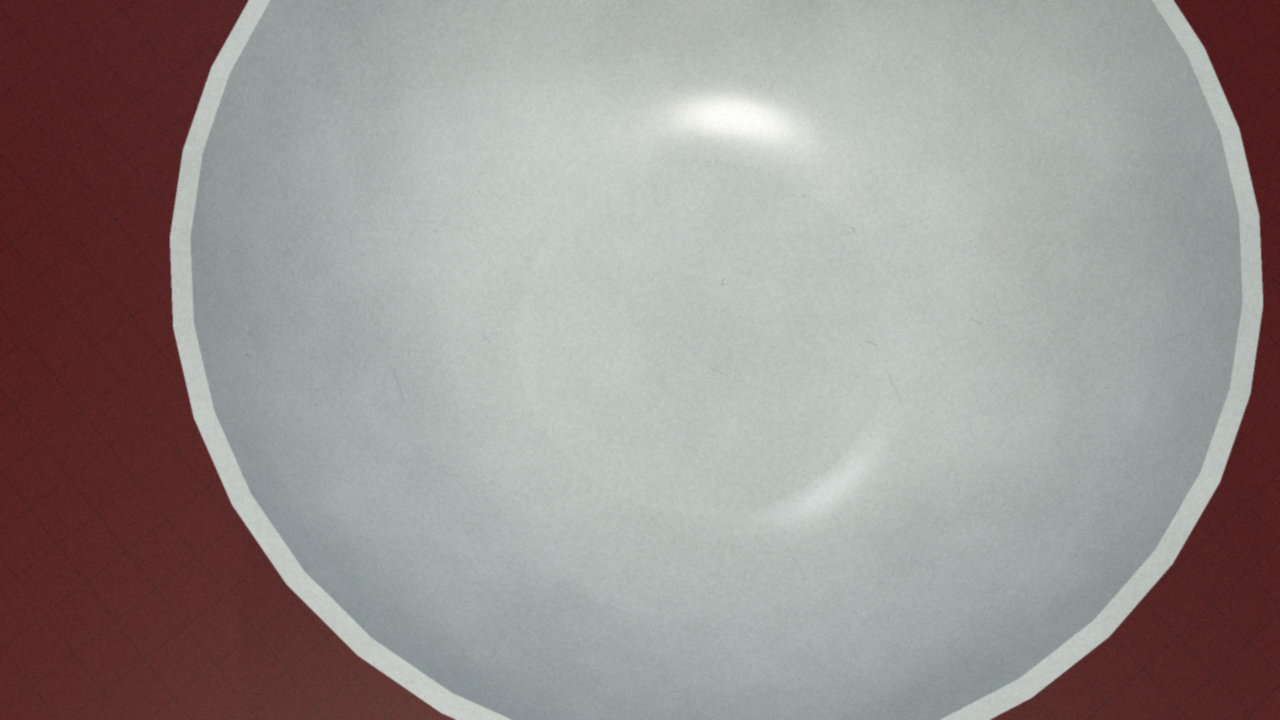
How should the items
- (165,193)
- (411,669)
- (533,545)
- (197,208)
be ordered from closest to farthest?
1. (411,669)
2. (197,208)
3. (533,545)
4. (165,193)

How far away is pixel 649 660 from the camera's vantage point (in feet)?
0.898

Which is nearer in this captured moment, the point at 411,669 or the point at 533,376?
the point at 411,669

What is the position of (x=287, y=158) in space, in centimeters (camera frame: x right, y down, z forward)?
(-5.6, -3.2, 28.1)

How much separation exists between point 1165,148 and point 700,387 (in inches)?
3.39

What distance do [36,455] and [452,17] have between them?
10.4 cm

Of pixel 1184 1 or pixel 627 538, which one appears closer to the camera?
pixel 627 538

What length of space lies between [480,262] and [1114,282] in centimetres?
10.8

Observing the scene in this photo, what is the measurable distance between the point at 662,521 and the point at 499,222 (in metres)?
0.061

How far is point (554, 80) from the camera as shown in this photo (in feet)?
1.023

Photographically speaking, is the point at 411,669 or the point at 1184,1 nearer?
the point at 411,669

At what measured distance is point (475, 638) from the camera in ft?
0.866

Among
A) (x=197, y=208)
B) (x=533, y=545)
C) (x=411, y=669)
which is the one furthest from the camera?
(x=533, y=545)

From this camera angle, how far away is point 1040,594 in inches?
10.28

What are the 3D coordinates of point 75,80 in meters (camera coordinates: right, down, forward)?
(-0.104, -0.052, 0.324)

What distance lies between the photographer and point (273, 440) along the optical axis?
10.36 inches

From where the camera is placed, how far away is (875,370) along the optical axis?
305 mm

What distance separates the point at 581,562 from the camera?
0.953ft

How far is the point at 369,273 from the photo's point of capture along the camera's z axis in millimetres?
295

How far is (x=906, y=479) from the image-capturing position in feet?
0.976

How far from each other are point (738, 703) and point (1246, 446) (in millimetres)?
107

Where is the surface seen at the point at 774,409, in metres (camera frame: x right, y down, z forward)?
(0.023, 0.009, 0.303)

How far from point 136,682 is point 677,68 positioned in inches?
5.56
